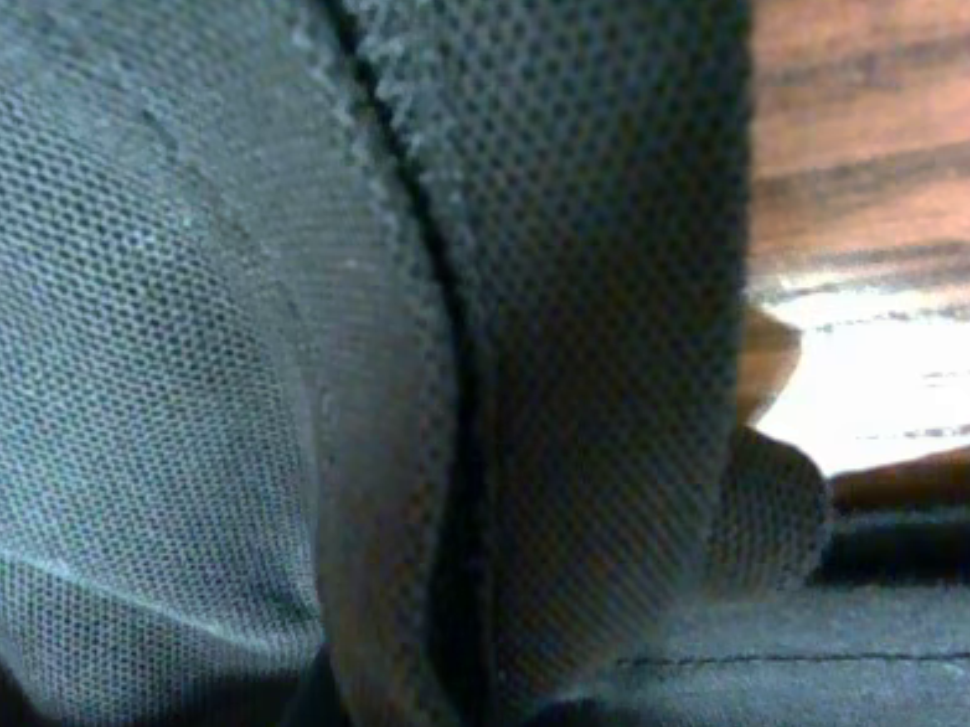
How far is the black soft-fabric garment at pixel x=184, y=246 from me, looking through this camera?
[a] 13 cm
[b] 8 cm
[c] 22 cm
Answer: [b]
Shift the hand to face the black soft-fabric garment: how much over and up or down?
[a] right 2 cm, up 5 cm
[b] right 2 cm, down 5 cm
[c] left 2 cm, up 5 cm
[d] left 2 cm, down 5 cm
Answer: [c]
